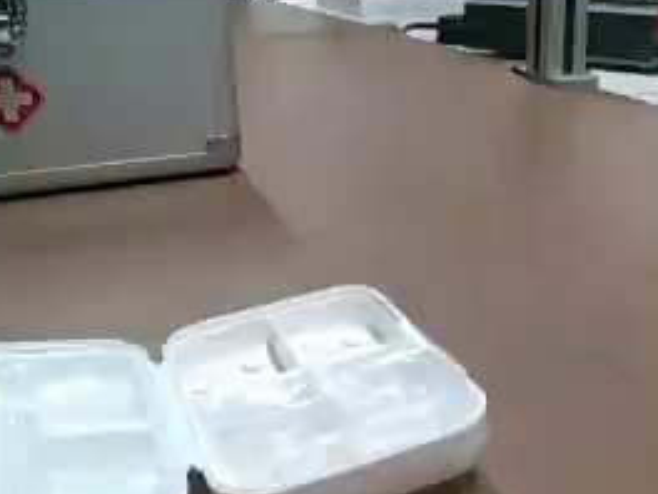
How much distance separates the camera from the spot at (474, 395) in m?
0.251
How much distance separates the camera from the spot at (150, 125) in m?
0.556
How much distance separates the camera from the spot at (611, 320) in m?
0.353
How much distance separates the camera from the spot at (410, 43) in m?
1.111
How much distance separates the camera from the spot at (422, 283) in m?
0.398
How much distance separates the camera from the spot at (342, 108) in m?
0.767
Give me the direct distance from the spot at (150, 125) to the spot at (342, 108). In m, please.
0.242
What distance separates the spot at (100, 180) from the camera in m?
0.558
